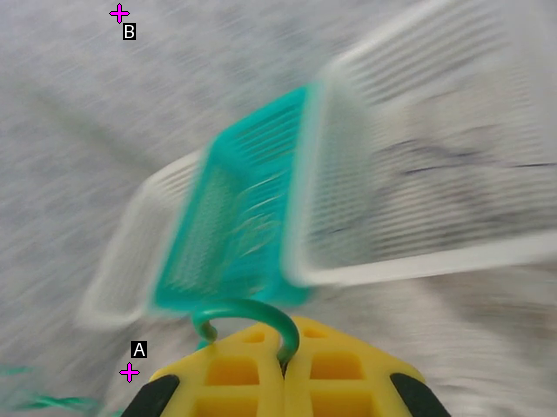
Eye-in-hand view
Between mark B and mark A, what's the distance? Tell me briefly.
It's about 63.5 cm.
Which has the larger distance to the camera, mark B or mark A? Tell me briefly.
Mark A, by depth.
